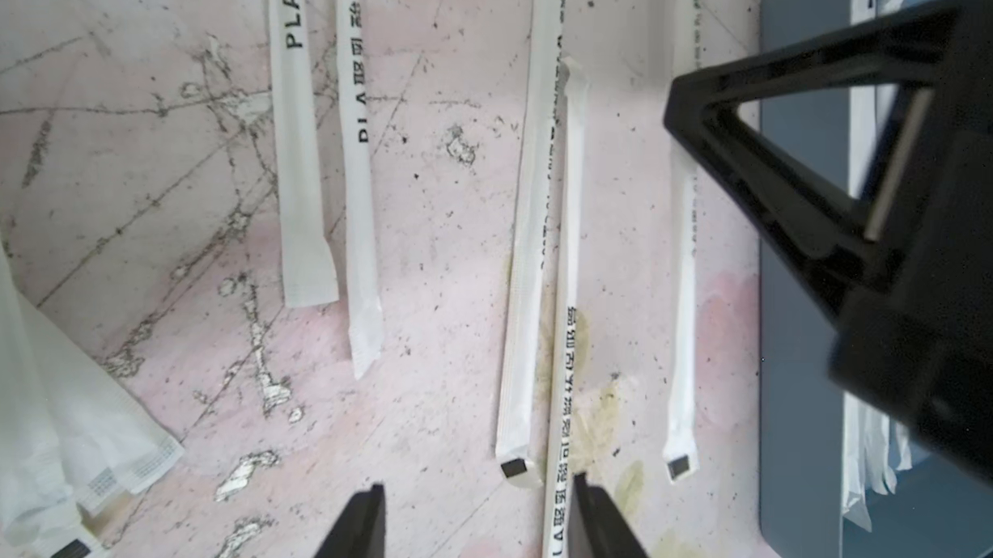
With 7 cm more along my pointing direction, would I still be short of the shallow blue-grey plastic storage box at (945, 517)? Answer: yes
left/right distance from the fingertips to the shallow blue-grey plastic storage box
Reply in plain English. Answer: 23.6 cm to the right.
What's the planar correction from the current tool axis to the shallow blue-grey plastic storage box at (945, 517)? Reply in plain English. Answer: Go 23.6 cm to the right and 16.5 cm down.
